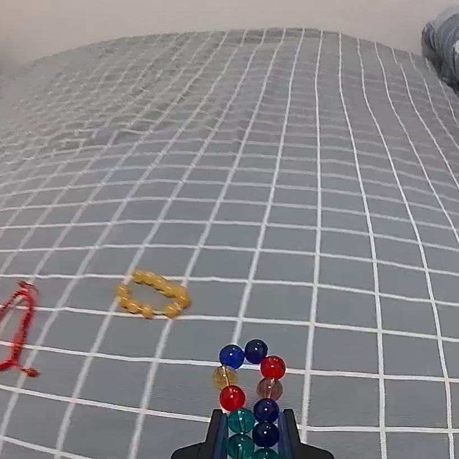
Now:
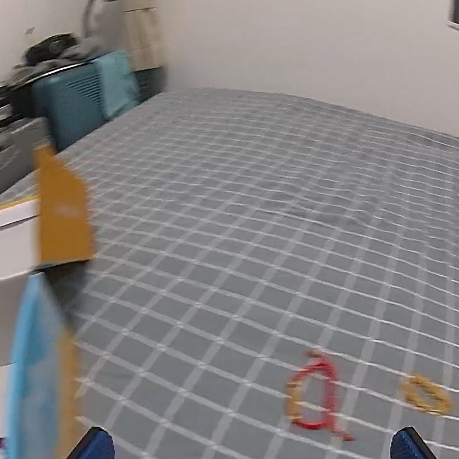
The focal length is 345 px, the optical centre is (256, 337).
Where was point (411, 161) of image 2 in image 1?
[228, 61]
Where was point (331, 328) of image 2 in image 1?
[52, 250]
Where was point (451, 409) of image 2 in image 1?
[190, 306]
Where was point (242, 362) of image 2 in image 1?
out of view
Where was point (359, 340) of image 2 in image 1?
[81, 253]
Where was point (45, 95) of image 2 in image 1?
out of view
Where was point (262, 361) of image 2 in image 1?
out of view
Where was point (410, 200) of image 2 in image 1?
[212, 95]
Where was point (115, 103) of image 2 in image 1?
out of view
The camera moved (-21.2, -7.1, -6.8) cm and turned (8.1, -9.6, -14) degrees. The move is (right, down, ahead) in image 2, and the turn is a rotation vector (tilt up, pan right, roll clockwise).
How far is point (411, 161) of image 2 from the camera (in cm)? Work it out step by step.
Same point in image 1: (228, 61)
Lens distortion: too large to triangulate
Depth by eye ~ 72.7 cm
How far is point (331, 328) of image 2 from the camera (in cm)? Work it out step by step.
Same point in image 1: (52, 250)
Lens distortion: too large to triangulate
Depth by eye ~ 39.3 cm
